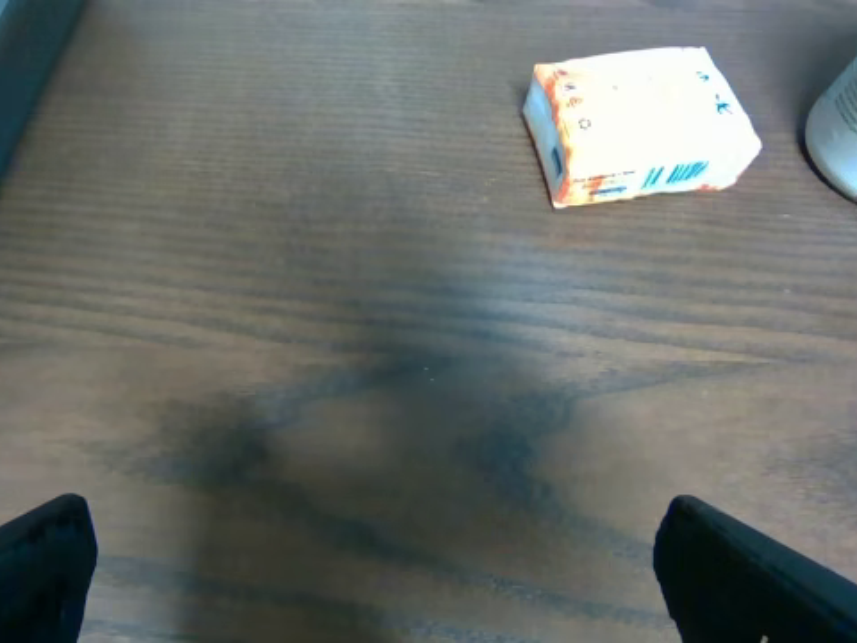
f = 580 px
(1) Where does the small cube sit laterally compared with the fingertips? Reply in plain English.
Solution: The horizontal offset in the image from the tool tip to the small cube is 0.097 m right.
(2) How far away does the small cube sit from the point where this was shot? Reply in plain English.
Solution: Measured from the camera, the small cube is 0.208 m away.
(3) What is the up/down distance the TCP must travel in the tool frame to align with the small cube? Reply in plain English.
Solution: Seen from the wrist camera, the small cube sits off the gripper axis vertically, at 0.044 m up.
